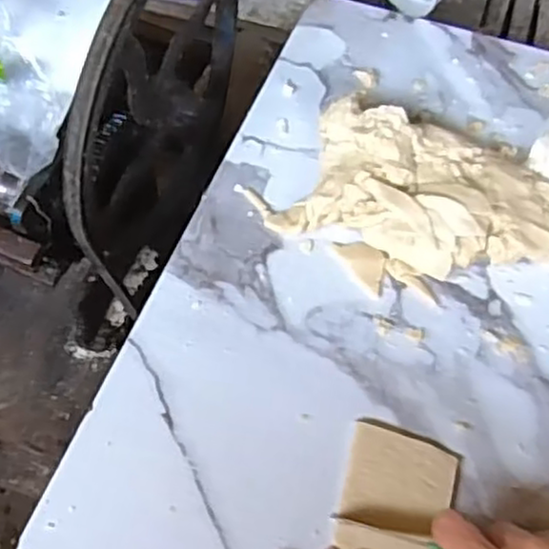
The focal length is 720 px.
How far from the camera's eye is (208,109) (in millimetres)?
667

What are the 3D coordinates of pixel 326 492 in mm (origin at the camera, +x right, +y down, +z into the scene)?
(29, 123, 420)

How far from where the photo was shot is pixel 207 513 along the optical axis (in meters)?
0.414

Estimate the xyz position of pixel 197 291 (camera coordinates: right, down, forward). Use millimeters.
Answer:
(-51, 11, 481)

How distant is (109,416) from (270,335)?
112 millimetres

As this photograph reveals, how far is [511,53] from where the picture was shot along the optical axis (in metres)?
0.595

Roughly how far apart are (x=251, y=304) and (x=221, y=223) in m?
0.066

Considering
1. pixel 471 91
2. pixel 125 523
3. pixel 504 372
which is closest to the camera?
pixel 125 523

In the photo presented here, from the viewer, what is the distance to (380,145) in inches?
18.97

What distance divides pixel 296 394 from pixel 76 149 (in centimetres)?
20.5

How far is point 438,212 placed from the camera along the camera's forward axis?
464mm

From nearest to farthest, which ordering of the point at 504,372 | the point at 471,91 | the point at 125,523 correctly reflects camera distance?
the point at 125,523 < the point at 504,372 < the point at 471,91

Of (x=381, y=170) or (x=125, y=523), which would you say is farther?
(x=381, y=170)

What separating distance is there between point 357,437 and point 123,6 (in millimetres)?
295

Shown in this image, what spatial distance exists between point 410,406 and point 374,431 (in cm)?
3.0

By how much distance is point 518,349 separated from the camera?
467mm

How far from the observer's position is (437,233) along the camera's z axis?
0.465 meters

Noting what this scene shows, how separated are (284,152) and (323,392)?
18.6cm

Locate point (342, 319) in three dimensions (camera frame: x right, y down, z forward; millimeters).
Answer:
(44, 29, 474)

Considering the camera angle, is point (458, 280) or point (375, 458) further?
point (458, 280)

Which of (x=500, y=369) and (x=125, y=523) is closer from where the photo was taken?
(x=125, y=523)

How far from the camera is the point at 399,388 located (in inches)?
17.87

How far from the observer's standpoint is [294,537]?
1.340 feet
